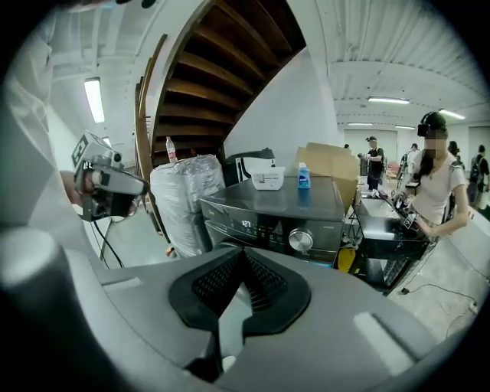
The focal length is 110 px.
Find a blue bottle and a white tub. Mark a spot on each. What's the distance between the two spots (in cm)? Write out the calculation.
Blue bottle: pixel (304, 176), depth ≈ 46.8 cm
White tub: pixel (268, 177), depth ≈ 51.3 cm
Gap across the image ≈ 15.3 cm
Depth gap = 51.3 - 46.8 = 4.5 cm
Straight-line distance = √(gap across the image² + depth gap²) = √(15.3² + 4.5²) = 15.9 cm
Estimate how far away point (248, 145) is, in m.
1.921
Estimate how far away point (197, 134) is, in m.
1.553
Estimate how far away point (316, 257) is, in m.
0.267
